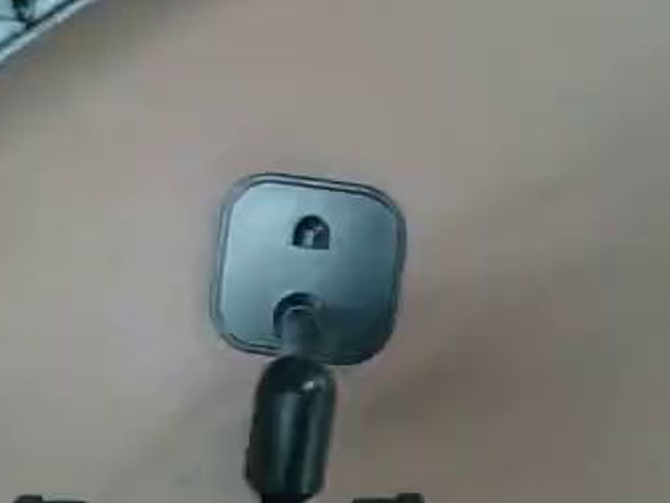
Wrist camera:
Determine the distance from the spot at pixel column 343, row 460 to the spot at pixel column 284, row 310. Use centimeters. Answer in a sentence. The real-world distance between the spot at pixel column 343, row 460 and the spot at pixel column 284, row 310 is approximately 11.3 centimeters.
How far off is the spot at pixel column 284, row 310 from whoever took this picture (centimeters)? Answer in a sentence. The spot at pixel column 284, row 310 has a depth from the camera of 51.3 centimeters.
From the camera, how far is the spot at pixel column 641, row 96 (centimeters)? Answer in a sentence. The range from the camera to the spot at pixel column 641, row 96 is 54.8 centimeters.
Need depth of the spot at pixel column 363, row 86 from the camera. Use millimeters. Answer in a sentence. The estimated depth of the spot at pixel column 363, row 86 from the camera is 540 millimeters.
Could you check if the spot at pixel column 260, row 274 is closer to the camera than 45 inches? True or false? true
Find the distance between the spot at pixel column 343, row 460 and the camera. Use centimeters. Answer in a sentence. From where the picture was taken, the spot at pixel column 343, row 460 is about 52.8 centimeters away.
